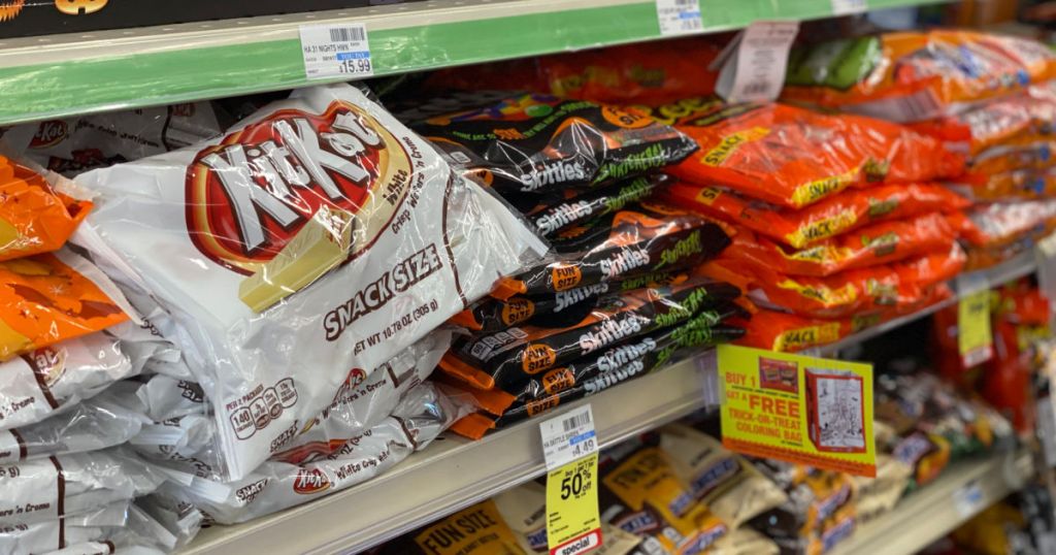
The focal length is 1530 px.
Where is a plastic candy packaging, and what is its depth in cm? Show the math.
Position in the image: (300, 256)
Endpoints: (123, 282), (513, 215)
Size in pixels = sqrt((513 - 123)^2 + (282 - 215)^2) = 396 px
Physical size: about 23.2 cm
Distance = focal length * physical size / size in pixels = 1530 * 23.2 / 396 = 89.6 cm
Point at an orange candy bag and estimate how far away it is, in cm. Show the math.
Position in the image: (820, 213)
Endpoints: (667, 200), (969, 202)
Size in pixels = sqrt((969 - 667)^2 + (202 - 200)^2) = 302 px
Physical size: about 23.1 cm
Distance = focal length * physical size / size in pixels = 1530 * 23.1 / 302 = 117.0 cm
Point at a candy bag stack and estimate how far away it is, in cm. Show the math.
Position in the image: (588, 262)
Endpoints: (572, 100), (585, 395)
Size in pixels = sqrt((585 - 572)^2 + (395 - 100)^2) = 295 px
Physical size: about 20.4 cm
Distance = focal length * physical size / size in pixels = 1530 * 20.4 / 295 = 105.8 cm
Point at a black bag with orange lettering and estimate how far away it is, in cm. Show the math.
Position in the image: (573, 339)
Endpoints: (444, 371), (726, 297)
Size in pixels = sqrt((726 - 444)^2 + (371 - 297)^2) = 292 px
Physical size: about 19.5 cm
Distance = focal length * physical size / size in pixels = 1530 * 19.5 / 292 = 102.2 cm
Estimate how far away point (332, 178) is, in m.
0.916
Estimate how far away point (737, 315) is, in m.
1.157
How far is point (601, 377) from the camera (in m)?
1.044
